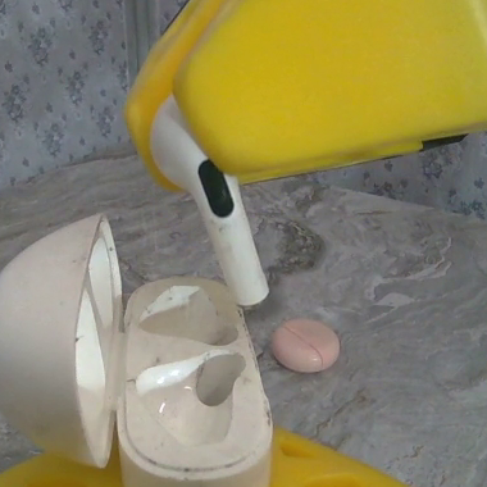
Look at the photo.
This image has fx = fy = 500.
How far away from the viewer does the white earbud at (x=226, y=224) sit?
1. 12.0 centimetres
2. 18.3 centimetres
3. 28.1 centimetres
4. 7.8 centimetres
4
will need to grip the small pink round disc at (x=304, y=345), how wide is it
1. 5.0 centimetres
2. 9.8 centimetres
1
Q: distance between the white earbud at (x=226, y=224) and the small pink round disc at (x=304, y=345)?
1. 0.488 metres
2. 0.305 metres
2
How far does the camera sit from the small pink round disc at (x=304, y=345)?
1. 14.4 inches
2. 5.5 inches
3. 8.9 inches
1
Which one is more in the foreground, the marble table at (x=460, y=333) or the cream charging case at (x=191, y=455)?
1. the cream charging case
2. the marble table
1
